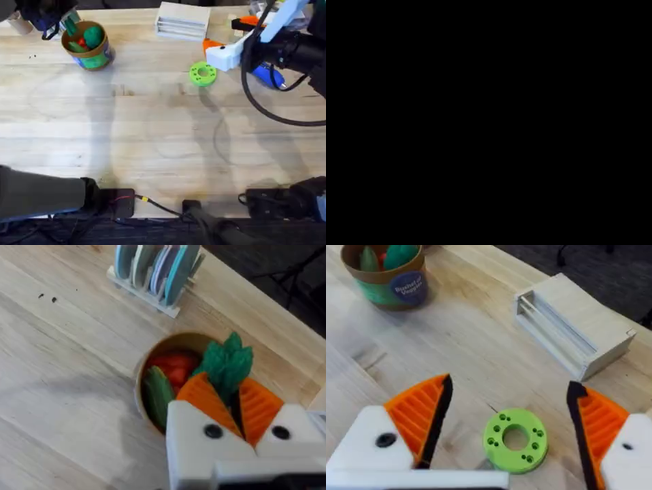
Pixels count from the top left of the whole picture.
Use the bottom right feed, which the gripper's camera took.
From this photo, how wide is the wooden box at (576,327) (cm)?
About 12.0 centimetres.
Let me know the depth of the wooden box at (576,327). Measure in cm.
It's 42.4 centimetres away.
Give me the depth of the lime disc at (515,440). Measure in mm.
Somewhere near 374 millimetres.
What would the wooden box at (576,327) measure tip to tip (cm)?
19.1 centimetres, roughly.
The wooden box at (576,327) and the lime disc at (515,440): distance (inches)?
About 8.0 inches apart.
